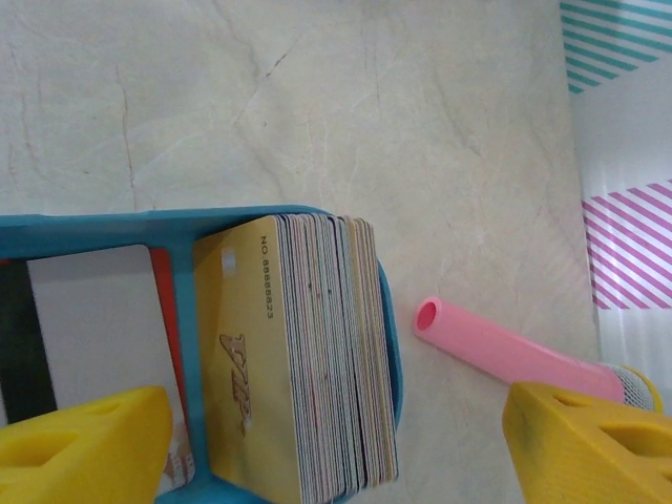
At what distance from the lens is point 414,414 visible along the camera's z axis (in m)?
0.210

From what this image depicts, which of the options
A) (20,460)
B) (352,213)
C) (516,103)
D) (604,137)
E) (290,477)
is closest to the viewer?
(20,460)

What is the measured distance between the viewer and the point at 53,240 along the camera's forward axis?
125mm

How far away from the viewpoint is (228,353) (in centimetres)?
14.1

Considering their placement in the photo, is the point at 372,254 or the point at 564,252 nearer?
the point at 372,254

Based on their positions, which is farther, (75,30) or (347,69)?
(347,69)

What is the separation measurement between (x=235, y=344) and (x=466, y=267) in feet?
0.513

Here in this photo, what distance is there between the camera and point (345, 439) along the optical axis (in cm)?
12.4

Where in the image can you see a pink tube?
(492,353)

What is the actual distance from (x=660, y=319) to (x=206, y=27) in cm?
33.3

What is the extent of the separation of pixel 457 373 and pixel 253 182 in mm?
151

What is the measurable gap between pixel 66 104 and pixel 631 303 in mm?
359

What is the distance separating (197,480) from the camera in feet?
0.484

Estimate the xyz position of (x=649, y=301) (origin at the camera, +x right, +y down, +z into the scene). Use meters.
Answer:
(0.224, 0.034, 0.288)

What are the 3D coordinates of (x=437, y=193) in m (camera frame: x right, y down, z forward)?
(0.062, -0.035, 0.240)

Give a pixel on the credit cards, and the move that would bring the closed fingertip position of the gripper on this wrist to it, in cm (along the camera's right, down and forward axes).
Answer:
(298,356), offset (-1.1, -0.5, 2.7)

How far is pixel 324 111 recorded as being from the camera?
0.206 metres

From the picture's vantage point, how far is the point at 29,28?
145 millimetres

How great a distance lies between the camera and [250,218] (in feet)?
0.446
